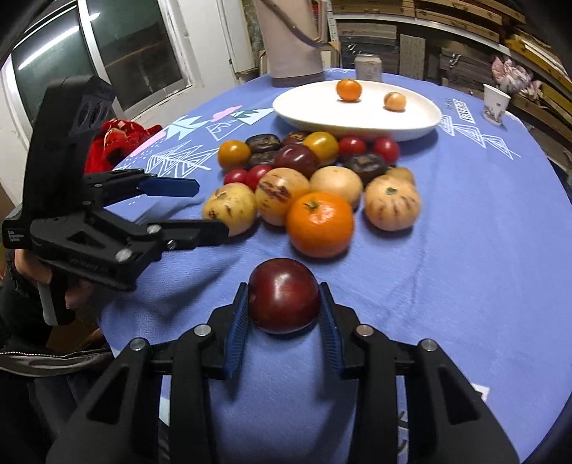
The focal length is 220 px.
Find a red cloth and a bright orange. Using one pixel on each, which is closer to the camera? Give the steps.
Red cloth: at (118, 137), depth ≈ 59.6 cm
Bright orange: at (320, 218), depth ≈ 13.0 cm
Compare the depths: 13.0 < 59.6
Answer: bright orange
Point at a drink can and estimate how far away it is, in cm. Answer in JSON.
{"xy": [368, 65], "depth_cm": 35.6}
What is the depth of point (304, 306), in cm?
10.0
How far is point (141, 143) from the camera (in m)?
0.646
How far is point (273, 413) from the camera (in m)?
0.089
